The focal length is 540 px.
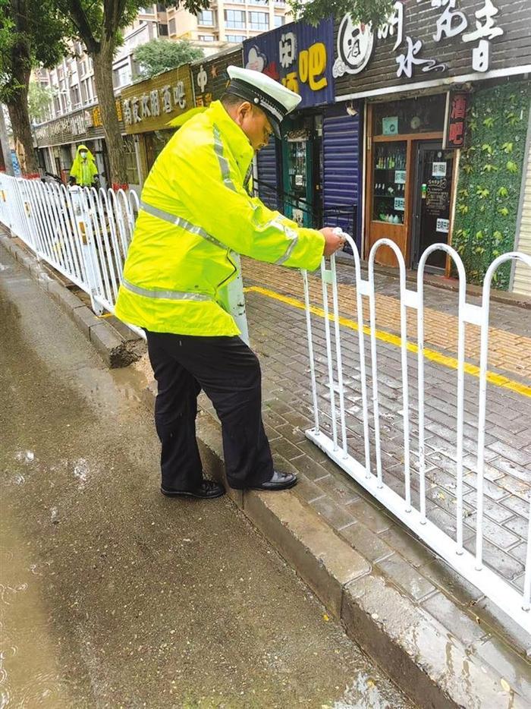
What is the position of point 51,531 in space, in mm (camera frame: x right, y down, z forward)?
(-1139, 942, 2865)

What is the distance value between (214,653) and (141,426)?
6.82ft

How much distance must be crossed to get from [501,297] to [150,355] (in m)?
5.79

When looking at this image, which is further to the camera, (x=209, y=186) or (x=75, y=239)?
(x=75, y=239)

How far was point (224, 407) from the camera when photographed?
8.57 ft

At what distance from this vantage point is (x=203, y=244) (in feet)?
7.59

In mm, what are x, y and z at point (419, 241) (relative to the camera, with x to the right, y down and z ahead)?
(2557, -1875, 8969)

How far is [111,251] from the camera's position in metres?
5.83

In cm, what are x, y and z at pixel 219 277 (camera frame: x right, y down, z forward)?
(-21, -35, 245)

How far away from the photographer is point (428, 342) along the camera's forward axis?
537cm

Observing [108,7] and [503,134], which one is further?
[108,7]

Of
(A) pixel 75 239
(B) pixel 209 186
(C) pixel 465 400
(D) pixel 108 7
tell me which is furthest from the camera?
(D) pixel 108 7

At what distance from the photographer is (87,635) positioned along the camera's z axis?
2238 mm

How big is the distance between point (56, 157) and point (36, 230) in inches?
1131

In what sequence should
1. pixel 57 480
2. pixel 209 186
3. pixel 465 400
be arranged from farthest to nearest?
pixel 465 400, pixel 57 480, pixel 209 186

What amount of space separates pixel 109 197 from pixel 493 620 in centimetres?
441

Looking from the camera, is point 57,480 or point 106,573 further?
point 57,480

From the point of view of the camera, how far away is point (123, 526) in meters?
2.89

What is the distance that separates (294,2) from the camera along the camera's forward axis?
6648mm

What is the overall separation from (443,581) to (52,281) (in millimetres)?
6655

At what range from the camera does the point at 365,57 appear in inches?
337

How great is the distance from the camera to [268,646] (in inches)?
85.0

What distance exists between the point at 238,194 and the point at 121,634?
187 cm
